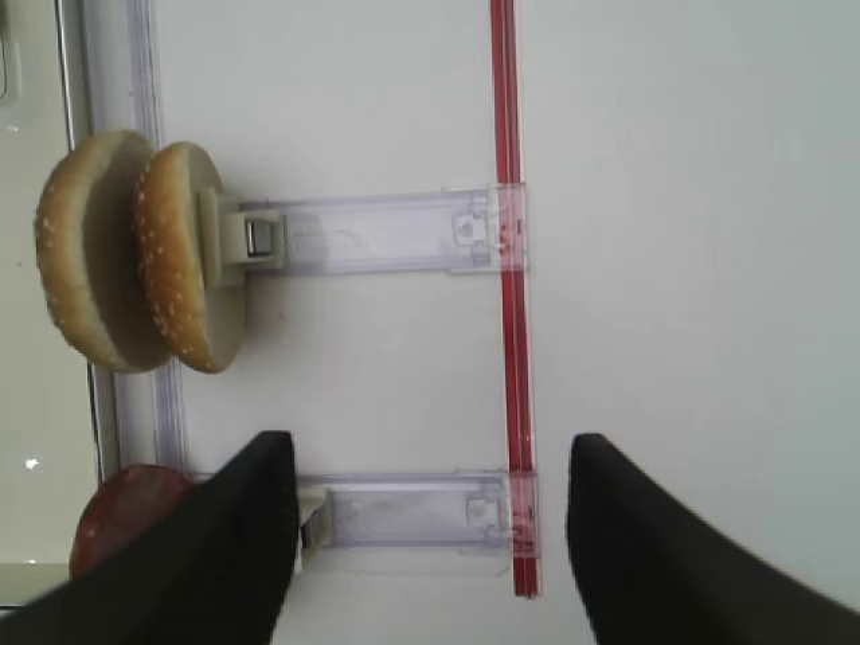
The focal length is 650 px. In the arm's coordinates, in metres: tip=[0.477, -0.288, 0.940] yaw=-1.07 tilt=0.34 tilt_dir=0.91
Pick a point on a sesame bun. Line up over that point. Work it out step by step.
Sesame bun: at (88, 255)
Spot straight below the gripper: (485, 349)
Error right in the picture ~ -0.124 m
Error up in the picture ~ 0.040 m
Picture right, in the arm's axes = (cos(yaw), sin(yaw)) = (cos(-1.07), sin(-1.07)) = (0.480, -0.877)
Picture up, in the arm's axes = (-sin(yaw), cos(yaw)) = (0.877, 0.480)
Move = error right * picture right + error up * picture up = -0.124 * (0.480, -0.877) + 0.040 * (0.877, 0.480) = (-0.024, 0.128) m
Goal = tip + move = (0.477, -0.288) + (-0.024, 0.128) = (0.453, -0.160) m
Length of the move = sqrt((-0.024)**2 + 0.128**2) = 0.130 m
Already lined up (within 0.02 m)? 0.130 >= 0.02, so no
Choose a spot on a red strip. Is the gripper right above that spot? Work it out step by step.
Red strip: at (520, 446)
Spot straight below the gripper: (485, 349)
Error right in the picture ~ 0.016 m
Error up in the picture ~ -0.044 m
Picture right, in the arm's axes = (cos(yaw), sin(yaw)) = (cos(-1.07), sin(-1.07)) = (0.480, -0.877)
Picture up, in the arm's axes = (-sin(yaw), cos(yaw)) = (0.877, 0.480)
Move = error right * picture right + error up * picture up = 0.016 * (0.480, -0.877) + (-0.044) * (0.877, 0.480) = (-0.031, -0.035) m
Goal = tip + move = (0.477, -0.288) + (-0.031, -0.035) = (0.446, -0.323) m
Length of the move = sqrt((-0.031)**2 + (-0.035)**2) = 0.047 m
Lined up (within 0.02 m)? 0.047 >= 0.02, so no
